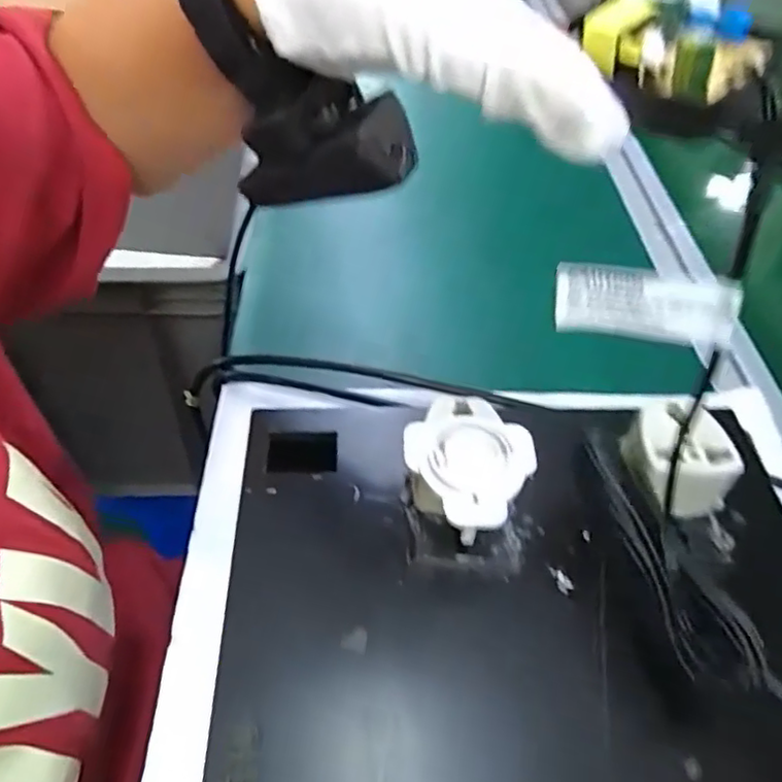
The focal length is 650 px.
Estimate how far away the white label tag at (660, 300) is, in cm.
18.2
